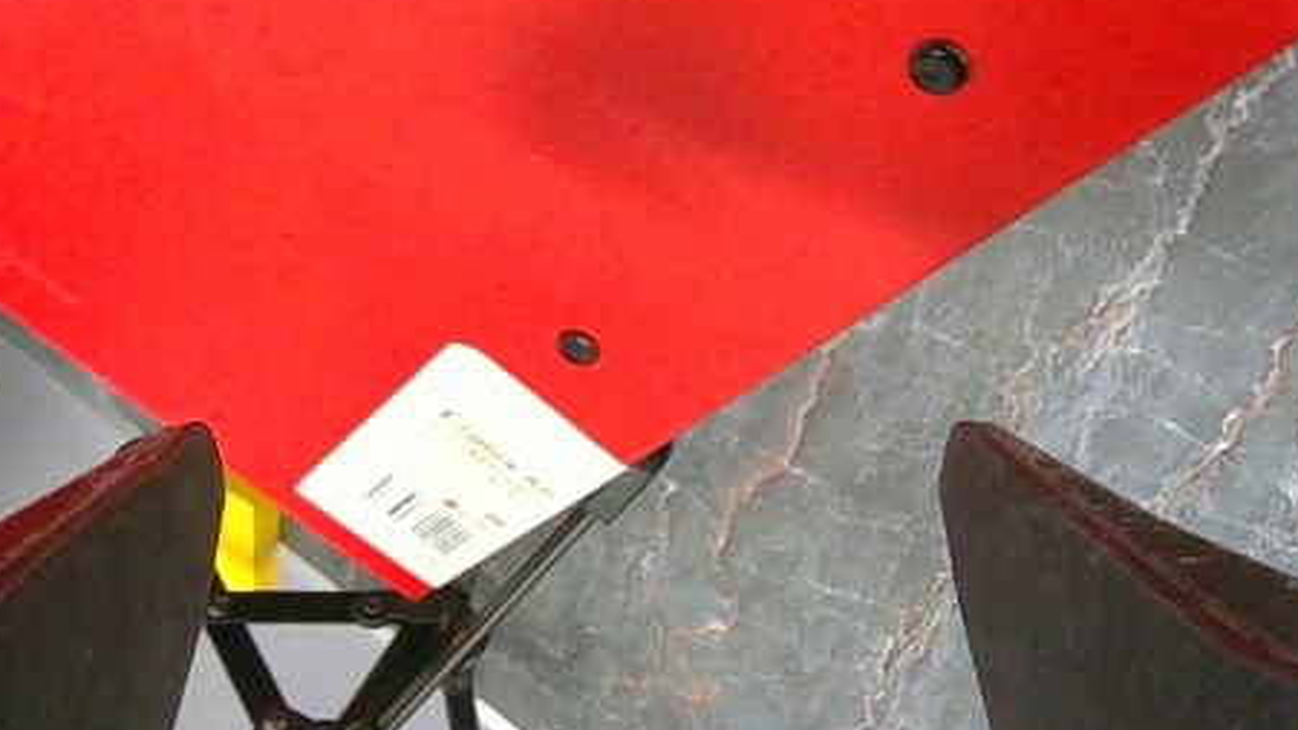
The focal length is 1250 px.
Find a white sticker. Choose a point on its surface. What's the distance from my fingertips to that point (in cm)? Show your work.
Where the fingertips would meet: at (580, 440), depth ≈ 14.9 cm
White sticker: at (460, 463), depth ≈ 25.7 cm
Forward = object depth − fingertip depth = 25.7 − 14.9 = 10.8 cm
Right of the fingertips ≈ -2.6 cm
Down from the fingertips ≈ 1.8 cm
Total distance = √(forward² + right² + down²) = √(10.8² + (-2.6)² + 1.8²) = 11.3 cm
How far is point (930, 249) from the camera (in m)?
0.181
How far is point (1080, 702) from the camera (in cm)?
10.6
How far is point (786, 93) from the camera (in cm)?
17.5
